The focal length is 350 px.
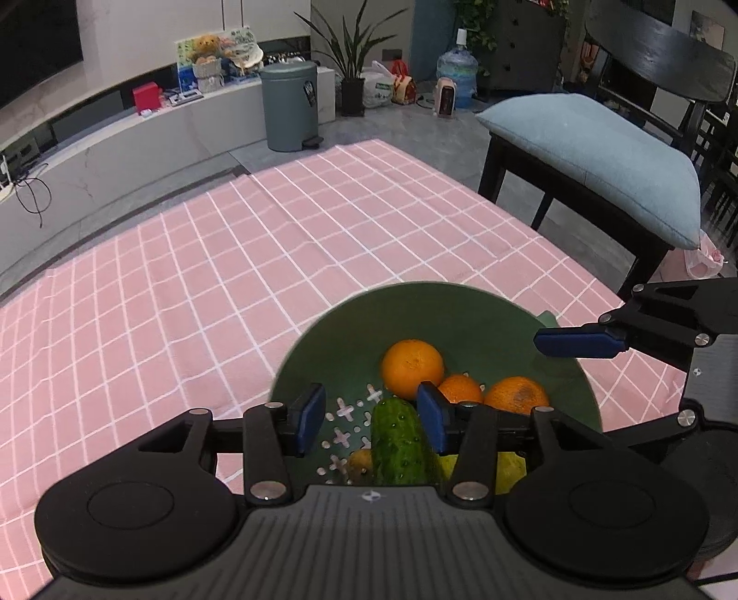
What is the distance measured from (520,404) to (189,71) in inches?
72.48

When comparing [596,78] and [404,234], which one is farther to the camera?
[596,78]

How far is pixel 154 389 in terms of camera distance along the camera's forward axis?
250 mm

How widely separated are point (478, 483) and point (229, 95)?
1.683 meters

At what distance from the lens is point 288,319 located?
12.09 inches

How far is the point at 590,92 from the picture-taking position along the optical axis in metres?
0.630

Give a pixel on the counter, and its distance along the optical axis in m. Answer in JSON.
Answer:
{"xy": [231, 277], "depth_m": 0.339}

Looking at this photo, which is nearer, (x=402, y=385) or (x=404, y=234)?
(x=402, y=385)

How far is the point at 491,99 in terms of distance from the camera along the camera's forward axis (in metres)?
2.244

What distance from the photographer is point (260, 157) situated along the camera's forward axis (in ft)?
4.650

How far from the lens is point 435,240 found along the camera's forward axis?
0.390 meters

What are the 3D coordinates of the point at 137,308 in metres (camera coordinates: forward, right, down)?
(0.306, -0.248, 0.002)

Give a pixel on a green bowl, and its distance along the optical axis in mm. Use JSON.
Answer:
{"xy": [461, 314], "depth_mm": 240}

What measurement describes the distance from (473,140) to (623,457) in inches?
76.07

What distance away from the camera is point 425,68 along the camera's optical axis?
6.652 ft

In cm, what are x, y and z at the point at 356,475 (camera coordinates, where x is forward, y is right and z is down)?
(20.3, -0.8, 10.9)

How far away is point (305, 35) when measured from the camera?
1.437m

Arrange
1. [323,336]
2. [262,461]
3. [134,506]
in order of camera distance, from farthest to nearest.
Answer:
[323,336], [262,461], [134,506]

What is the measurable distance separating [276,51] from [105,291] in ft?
5.815
